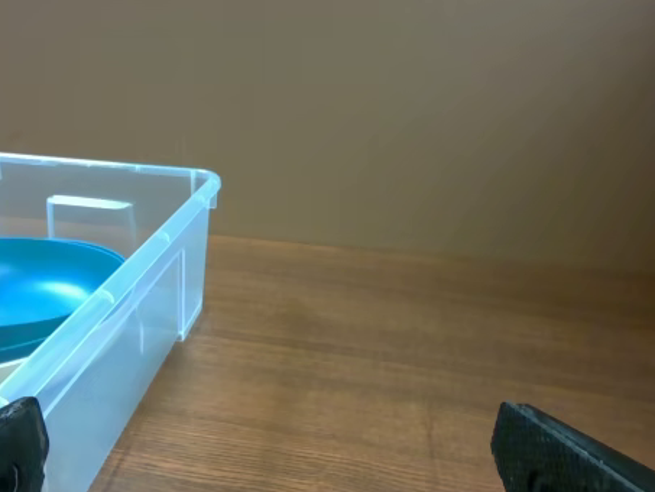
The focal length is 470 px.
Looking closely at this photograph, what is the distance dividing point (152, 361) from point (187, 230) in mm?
104

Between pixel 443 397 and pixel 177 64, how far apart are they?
465 mm

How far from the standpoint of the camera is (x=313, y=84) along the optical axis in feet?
1.822

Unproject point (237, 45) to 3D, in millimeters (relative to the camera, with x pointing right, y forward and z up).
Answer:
(-105, 539, 233)

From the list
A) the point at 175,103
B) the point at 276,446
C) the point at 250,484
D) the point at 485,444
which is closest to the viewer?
the point at 250,484

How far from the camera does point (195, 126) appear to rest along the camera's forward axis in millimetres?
579

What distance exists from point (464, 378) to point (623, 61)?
1.294ft

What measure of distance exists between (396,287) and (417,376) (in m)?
0.155

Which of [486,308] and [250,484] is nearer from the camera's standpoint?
[250,484]

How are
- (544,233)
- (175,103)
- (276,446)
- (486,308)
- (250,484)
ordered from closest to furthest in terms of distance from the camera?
1. (250,484)
2. (276,446)
3. (486,308)
4. (175,103)
5. (544,233)

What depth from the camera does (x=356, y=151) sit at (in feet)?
1.923

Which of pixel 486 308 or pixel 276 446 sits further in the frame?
pixel 486 308

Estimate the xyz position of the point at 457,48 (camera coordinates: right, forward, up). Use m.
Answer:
(0.143, 0.536, 0.219)

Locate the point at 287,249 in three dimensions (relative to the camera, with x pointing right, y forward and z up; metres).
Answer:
(-0.054, 0.614, -0.005)

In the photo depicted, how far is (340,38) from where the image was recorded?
0.534 m

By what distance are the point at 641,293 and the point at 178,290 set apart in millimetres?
539

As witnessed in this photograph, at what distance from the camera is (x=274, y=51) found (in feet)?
1.776

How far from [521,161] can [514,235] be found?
9.6 centimetres

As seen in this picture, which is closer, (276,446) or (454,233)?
(276,446)

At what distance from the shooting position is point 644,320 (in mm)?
530

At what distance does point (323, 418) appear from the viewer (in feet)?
1.141

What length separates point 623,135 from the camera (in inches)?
22.43

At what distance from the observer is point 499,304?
0.532 metres
